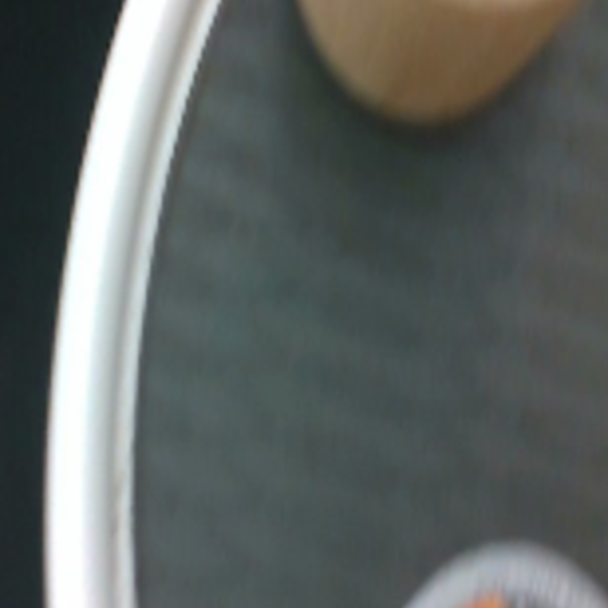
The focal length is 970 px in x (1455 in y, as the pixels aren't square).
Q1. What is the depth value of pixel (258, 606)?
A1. 205 millimetres

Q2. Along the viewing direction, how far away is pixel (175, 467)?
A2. 205 millimetres

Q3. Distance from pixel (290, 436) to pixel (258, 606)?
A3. 25 millimetres

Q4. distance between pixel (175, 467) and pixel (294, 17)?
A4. 70 millimetres

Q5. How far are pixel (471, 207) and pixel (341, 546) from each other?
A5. 57 millimetres

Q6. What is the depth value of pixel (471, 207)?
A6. 213 millimetres

